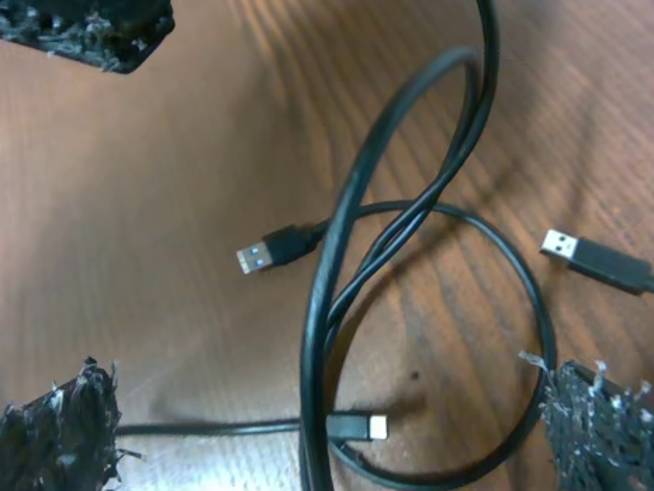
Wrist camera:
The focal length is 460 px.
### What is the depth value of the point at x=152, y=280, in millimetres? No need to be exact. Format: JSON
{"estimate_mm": 233}

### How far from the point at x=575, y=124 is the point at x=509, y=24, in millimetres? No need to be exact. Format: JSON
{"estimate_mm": 74}

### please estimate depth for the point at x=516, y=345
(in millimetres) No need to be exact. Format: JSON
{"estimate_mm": 187}

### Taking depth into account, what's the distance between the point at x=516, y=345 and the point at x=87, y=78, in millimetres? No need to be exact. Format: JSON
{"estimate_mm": 309}

